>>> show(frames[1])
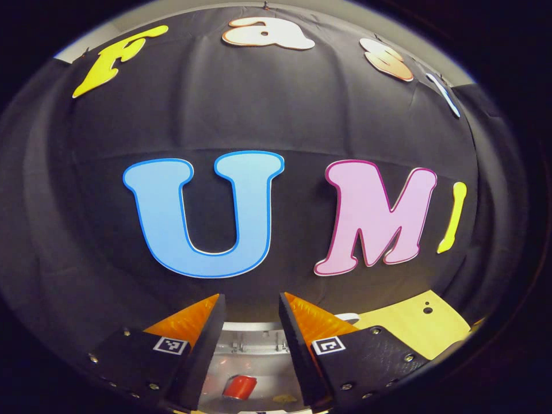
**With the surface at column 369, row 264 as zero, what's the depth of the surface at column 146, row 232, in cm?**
-9.6 cm

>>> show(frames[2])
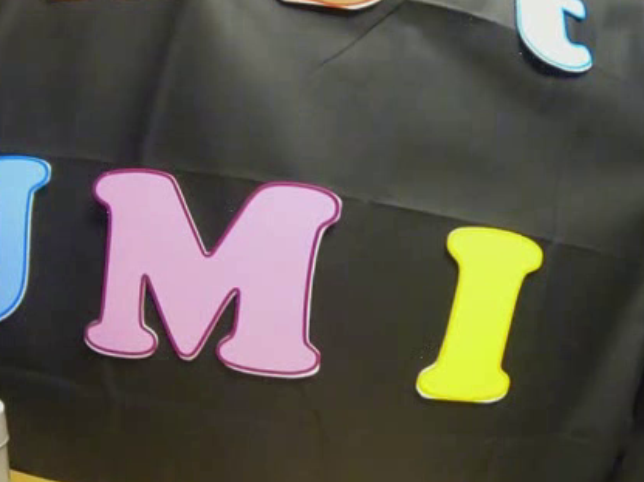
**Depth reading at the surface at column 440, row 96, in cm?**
75.1 cm

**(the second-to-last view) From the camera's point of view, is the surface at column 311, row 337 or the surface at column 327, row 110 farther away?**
the surface at column 327, row 110

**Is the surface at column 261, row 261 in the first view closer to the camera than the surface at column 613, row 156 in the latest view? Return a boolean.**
true

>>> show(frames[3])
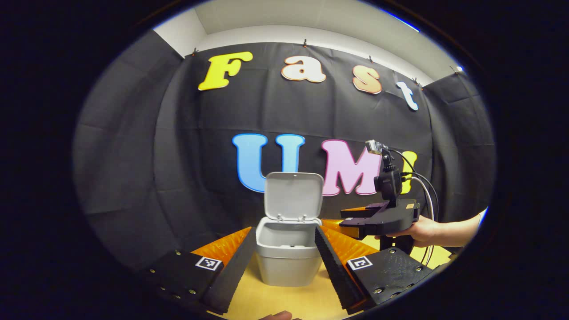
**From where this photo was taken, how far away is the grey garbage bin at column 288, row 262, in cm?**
31.0 cm

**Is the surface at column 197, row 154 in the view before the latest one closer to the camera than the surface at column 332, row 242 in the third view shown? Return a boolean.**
false

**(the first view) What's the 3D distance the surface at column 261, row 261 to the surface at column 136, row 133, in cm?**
42.6 cm

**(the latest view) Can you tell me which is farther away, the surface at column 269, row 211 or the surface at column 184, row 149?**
the surface at column 184, row 149

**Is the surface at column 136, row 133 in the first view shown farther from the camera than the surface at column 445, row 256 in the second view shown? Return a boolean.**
false

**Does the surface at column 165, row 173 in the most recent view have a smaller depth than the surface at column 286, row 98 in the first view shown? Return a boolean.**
false

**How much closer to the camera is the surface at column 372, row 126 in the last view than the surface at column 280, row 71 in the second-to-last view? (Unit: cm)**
12.9 cm

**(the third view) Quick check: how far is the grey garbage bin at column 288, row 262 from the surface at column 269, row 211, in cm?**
21.5 cm

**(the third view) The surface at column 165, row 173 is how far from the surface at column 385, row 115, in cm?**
125.6 cm

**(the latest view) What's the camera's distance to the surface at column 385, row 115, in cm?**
61.3 cm

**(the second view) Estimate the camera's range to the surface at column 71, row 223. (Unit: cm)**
70.8 cm

